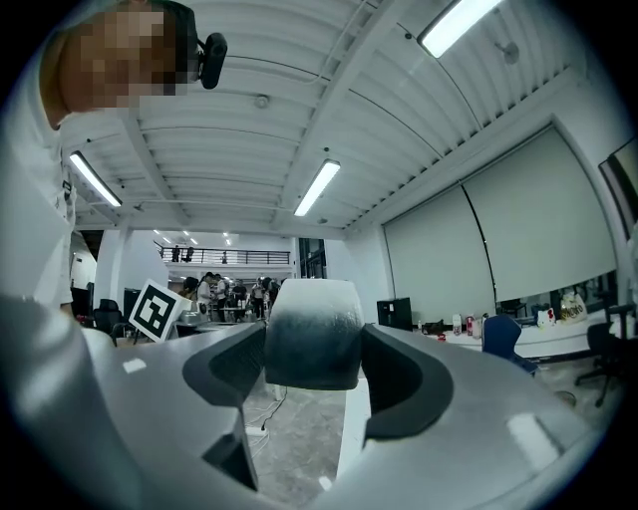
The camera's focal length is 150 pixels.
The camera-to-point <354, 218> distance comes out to 3.6 metres.
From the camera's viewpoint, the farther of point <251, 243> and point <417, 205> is point <251, 243>.
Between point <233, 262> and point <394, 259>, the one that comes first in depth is point <394, 259>.
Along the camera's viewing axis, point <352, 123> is 1.3 metres out.
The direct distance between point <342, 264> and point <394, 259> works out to 1.7 metres.
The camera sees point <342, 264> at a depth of 4.4 metres.
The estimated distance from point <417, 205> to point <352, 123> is 2.0 metres.
